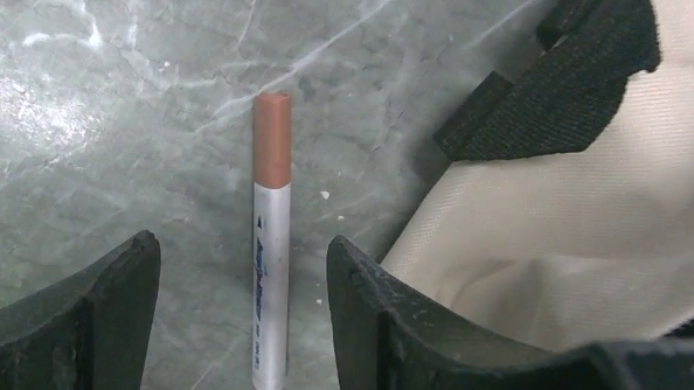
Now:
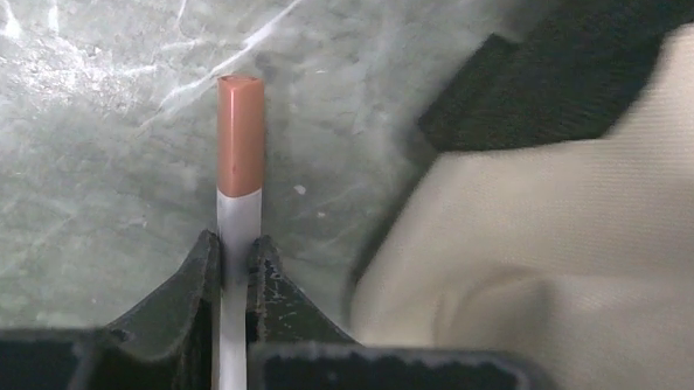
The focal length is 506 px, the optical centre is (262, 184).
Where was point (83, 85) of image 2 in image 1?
[149, 93]
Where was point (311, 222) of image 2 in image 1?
[331, 224]
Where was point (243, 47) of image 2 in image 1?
[290, 70]
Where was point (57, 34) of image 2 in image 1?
[134, 48]
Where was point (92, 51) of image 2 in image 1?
[162, 65]
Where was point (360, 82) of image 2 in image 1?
[382, 105]
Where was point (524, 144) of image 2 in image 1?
[521, 155]
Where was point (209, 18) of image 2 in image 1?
[265, 44]
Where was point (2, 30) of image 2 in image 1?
[86, 41]
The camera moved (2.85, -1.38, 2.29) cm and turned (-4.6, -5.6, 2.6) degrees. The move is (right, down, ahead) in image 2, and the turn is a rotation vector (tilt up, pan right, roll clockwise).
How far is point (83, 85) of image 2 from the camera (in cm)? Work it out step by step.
Match in image 1: (149, 93)
Lens distortion: small
With the camera's turn undone = (149, 93) rotated by (4.6, 5.6, -2.6) degrees = (194, 56)
Disparity in x = 194 - 83 = 111 px
Pixels from centre = 194 - 262 = -68 px
Depth = (focal length × move right - pixels from centre × move ahead) / disparity = (506 × 2.85 - (-68) × 2.29) / 111 = (1442.1 - (-155.72)) / 111 = 1597.82 / 111 = 14.4 cm
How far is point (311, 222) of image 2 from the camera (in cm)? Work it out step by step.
Match in image 1: (331, 224)
Lens distortion: small
With the camera's turn undone = (331, 224) rotated by (4.6, 5.6, -2.6) degrees = (383, 179)
Disparity in x = 383 - 311 = 72 px
Pixels from centre = 383 - 262 = 121 px
Depth = (focal length × move right - pixels from centre × move ahead) / disparity = (506 × 2.85 - 121 × 2.29) / 72 = (1442.1 - 277.09) / 72 = 1165.01 / 72 = 16.2 cm
